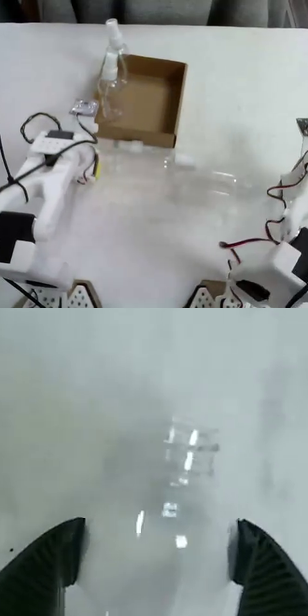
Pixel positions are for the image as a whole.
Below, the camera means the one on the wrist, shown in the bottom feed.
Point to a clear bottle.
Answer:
(148, 591)

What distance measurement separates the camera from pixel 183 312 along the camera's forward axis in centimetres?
12.4

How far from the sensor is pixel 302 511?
5.49 inches

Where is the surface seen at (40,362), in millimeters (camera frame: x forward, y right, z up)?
(123, -33, 29)

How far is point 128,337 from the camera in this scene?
0.407 feet

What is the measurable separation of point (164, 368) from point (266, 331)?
0.03 m

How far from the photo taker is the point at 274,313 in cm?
12.6

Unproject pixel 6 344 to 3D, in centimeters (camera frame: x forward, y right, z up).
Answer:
(12.2, -4.2, 3.3)

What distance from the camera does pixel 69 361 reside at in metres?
0.12

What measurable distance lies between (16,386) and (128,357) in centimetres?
3.4

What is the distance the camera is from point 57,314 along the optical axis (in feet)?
0.40

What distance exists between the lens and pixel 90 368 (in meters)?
0.12

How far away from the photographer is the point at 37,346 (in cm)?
12.2
